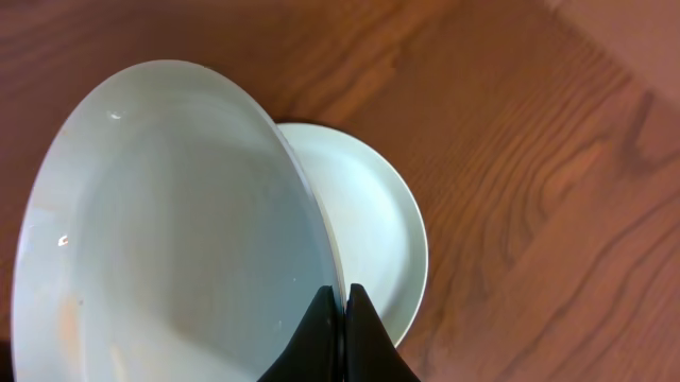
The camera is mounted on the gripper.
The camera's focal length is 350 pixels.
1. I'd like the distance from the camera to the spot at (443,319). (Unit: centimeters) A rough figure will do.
Approximately 25 centimeters.
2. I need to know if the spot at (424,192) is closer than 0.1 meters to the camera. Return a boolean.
false
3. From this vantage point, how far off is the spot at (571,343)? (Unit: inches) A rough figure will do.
Close to 10 inches.
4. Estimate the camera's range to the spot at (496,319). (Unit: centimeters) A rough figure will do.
Roughly 26 centimeters.
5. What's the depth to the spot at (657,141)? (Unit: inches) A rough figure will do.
The depth is 12 inches.
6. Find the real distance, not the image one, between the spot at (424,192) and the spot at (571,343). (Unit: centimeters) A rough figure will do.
16 centimeters
